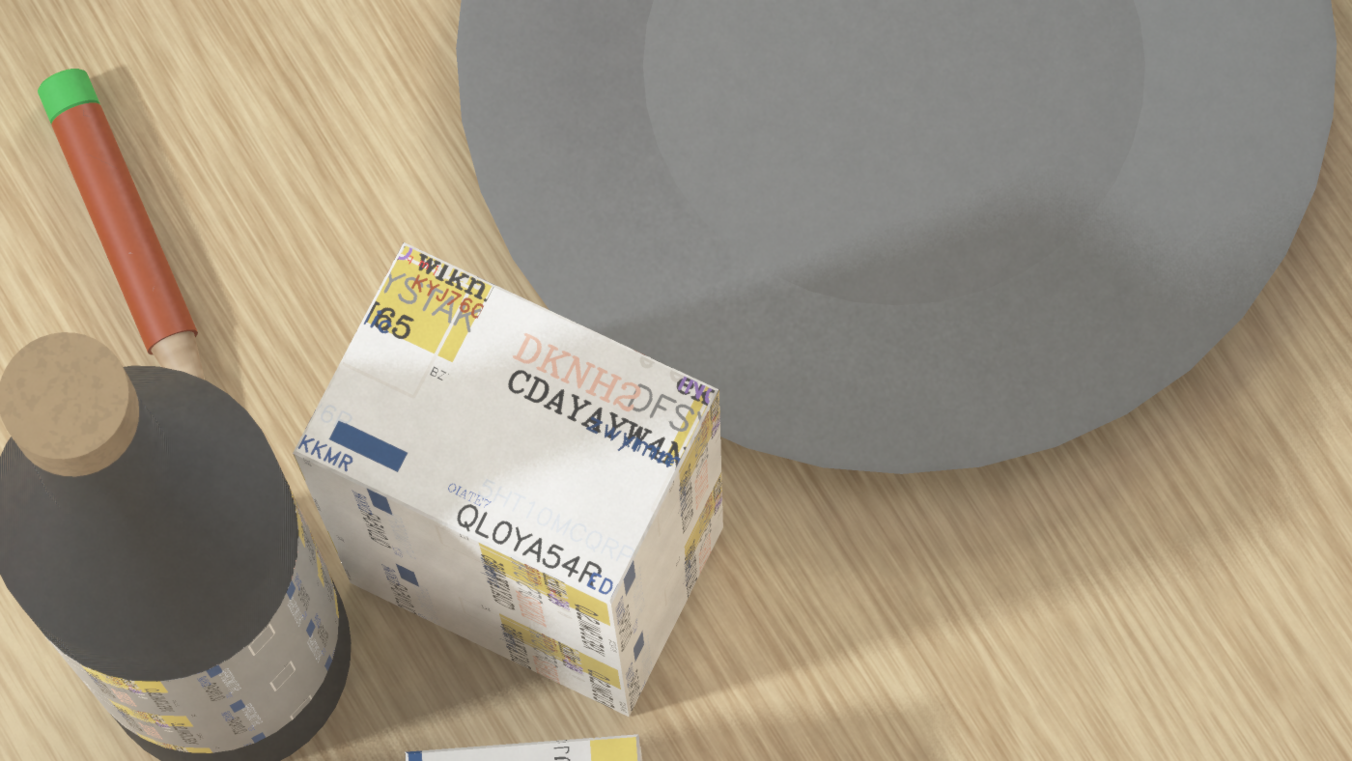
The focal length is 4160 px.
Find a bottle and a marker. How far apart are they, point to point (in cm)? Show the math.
Bottle: pixel (165, 555), depth ≈ 102.5 cm
Marker: pixel (121, 220), depth ≈ 126.0 cm
Gap across the image ≈ 10.1 cm
Depth gap = 126.0 - 102.5 = 23.5 cm
Straight-line distance = √(gap across the image² + depth gap²) = √(10.1² + 23.5²) = 25.6 cm
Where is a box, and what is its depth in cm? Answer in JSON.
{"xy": [517, 477], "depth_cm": 108.5}
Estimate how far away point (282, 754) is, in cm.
122.7
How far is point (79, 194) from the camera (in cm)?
128.0
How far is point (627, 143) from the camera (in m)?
1.274
